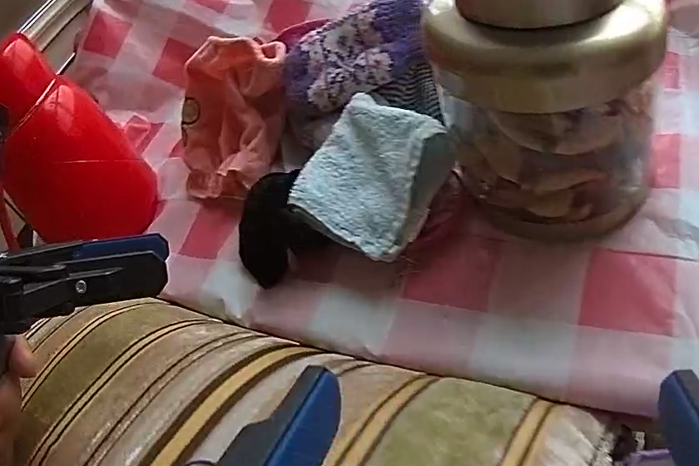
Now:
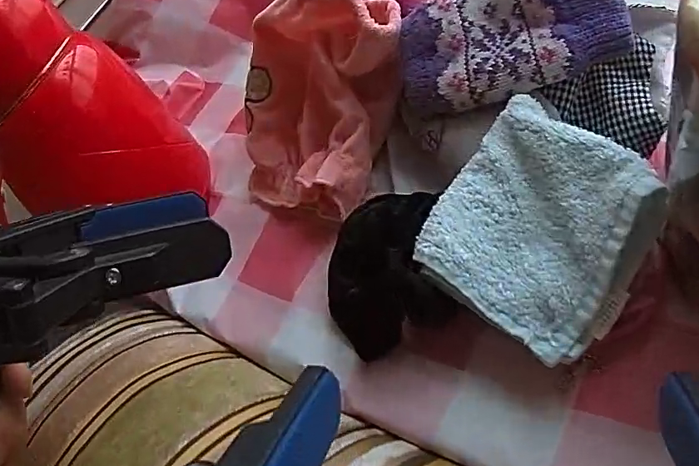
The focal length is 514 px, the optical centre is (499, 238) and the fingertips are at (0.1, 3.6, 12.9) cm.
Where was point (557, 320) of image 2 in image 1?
[379, 230]
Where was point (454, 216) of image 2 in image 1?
[314, 173]
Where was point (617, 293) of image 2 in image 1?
[420, 208]
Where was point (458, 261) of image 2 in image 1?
[315, 199]
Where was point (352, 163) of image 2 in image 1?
[255, 158]
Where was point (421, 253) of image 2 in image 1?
[292, 198]
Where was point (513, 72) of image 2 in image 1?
[354, 80]
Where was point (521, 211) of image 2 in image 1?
[357, 166]
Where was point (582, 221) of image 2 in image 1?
[393, 165]
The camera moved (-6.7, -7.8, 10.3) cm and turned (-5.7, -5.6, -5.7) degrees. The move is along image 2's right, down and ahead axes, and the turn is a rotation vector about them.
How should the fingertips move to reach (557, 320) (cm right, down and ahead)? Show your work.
Match in image 1: (379, 230)
Lens distortion: small
Without the rotation = (379, 230) rotated by (5.7, 5.6, 5.7) degrees = (434, 170)
Shift in y = 170 − 320 = -150 px
Pixels from centre = 170 − 238 = -68 px
Depth = (focal length × move down − pixels from centre × move ahead) / shift = (514 × (-7.8) − (-68) × 10.3) / (-150) = (-4009.2 − (-700.4)) / (-150) = -3308.8 / (-150) = 22.1 cm
Right of the camera = (x − centre x) × depth / focal length = (557 − 499) × 22.1 / 514 = 2.5 cm
Down from the camera = (y − centre y) × depth / focal length = (320 − 238) × 22.1 / 514 = 3.5 cm
Offset = (right, down, depth) − fingertips = (2.5, 3.5, 22.1) − (0.1, 3.6, 12.9) = (2.4, -0.1, 9.2) cm
Between the fingers? no
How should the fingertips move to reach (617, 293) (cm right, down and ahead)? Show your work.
Match in image 1: (420, 208)
Lens distortion: small
Without the rotation = (420, 208) rotated by (5.7, 5.6, 5.7) degrees = (476, 152)
Shift in x = 476 − 617 = -141 px
Pixels from centre = 476 − 499 = -23 px
Depth = (focal length × move right − pixels from centre × move ahead) / shift = (514 × (-6.7) − (-23) × 10.3) / (-141) = (-3443.8 − (-236.9)) / (-141) = -3206.9 / (-141) = 22.7 cm
Right of the camera ≈ 5.4 cm
Down from the camera ≈ 2.5 cm
Offset = (right, down, depth) − fingertips = (5.4, 2.5, 22.7) − (0.1, 3.6, 12.9) = (5.3, -1.1, 9.8) cm
Between the fingers? no
